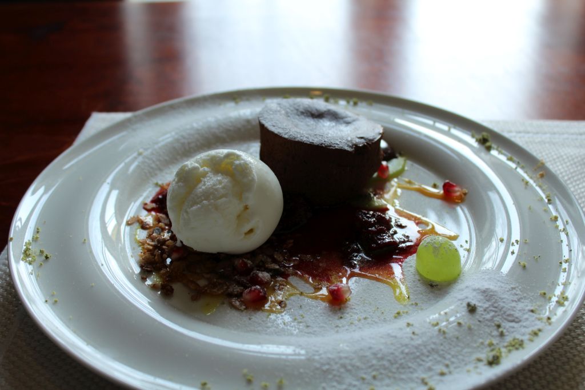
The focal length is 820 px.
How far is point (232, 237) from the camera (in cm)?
40.4
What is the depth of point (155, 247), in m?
0.416
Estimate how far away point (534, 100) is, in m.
0.584
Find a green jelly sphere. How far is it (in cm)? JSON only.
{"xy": [438, 260], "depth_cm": 39.2}
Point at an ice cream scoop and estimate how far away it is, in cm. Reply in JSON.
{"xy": [224, 201], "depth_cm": 39.8}
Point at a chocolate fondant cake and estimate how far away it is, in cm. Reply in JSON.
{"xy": [319, 149], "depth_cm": 43.9}
